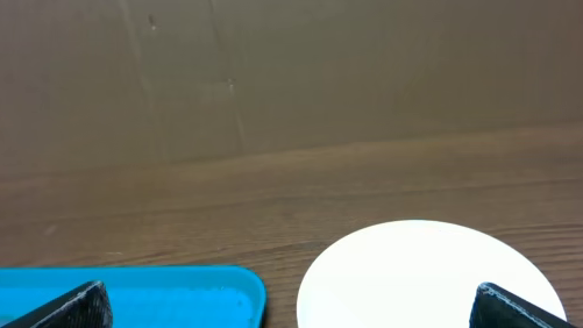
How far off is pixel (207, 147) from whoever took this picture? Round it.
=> 64 cm
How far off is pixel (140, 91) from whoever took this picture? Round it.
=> 62 cm
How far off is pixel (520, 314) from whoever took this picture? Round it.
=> 8 cm
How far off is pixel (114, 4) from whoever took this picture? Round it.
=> 56 cm
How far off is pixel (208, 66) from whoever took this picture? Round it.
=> 58 cm
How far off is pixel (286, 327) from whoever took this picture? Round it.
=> 31 cm
